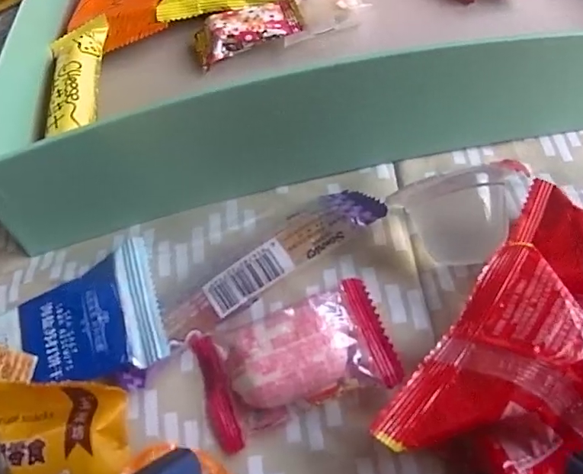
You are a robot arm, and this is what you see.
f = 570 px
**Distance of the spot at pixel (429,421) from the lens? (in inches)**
5.8 inches

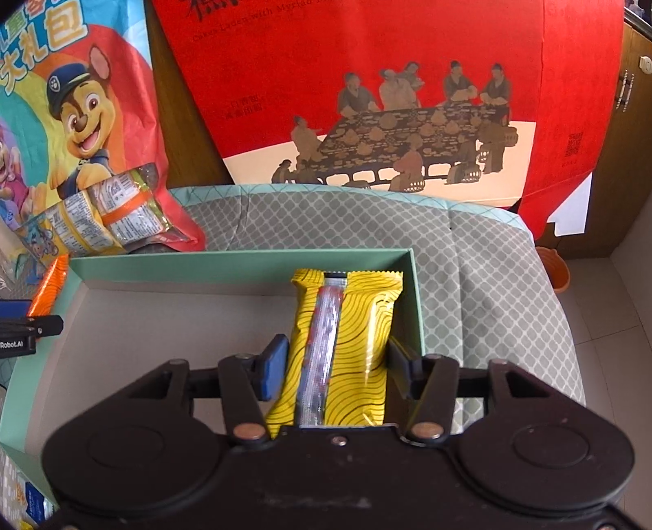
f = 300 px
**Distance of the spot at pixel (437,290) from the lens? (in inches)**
9.8 inches

